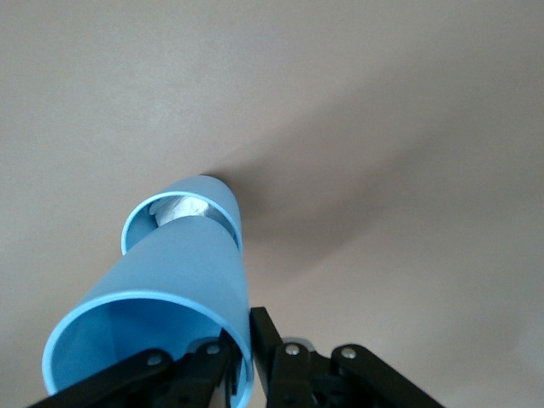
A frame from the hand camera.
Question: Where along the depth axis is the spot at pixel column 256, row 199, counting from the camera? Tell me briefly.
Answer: In camera coordinates, the spot at pixel column 256, row 199 has a depth of 32.0 cm.

